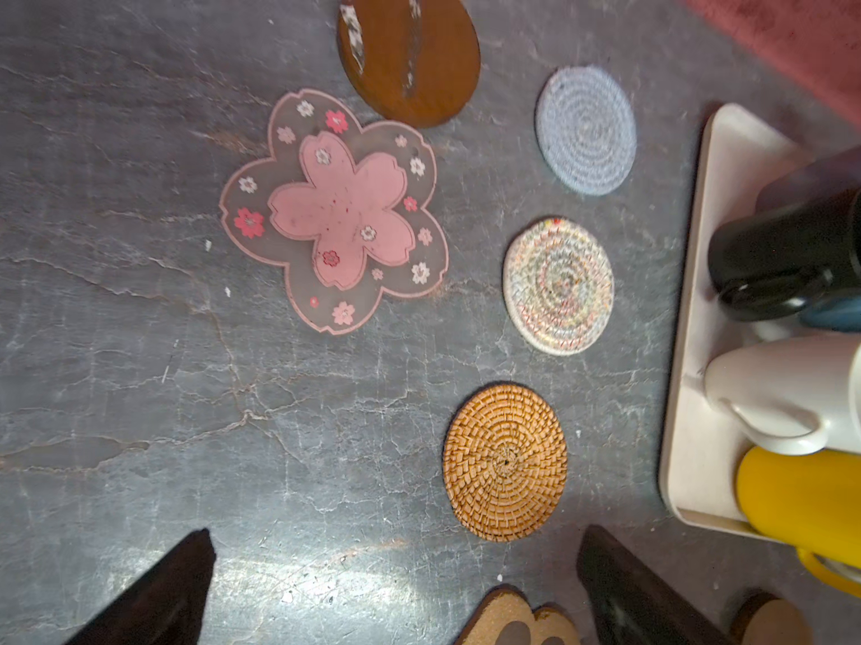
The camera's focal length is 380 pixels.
Operator: Give me the in-plane correction for aiming the gripper at the wooden disc at (431, 40).
Robot: Right 3.1cm / up 14.3cm.
Operator: Tell me whether the pink flower coaster at (323, 208) is above or below the gripper axis in the wrist view, and how far.
Robot: Up 4.3cm.
Operator: How far forward until the jaws are level with the pink flower coaster at (323, 208)?
Robot: About 20.4cm.
Operator: How far away along the pointing direction is the plain white mug at (812, 393) from the gripper fingertips?
Robot: About 16.2cm.
Operator: the yellow mug at (842, 514) less than 56cm from the end effector fingertips
Answer yes or no.
Robot: Yes.
Operator: Does the end effector need a leftward or rightward shift to align with the plain white mug at (812, 393)?
Robot: Right.
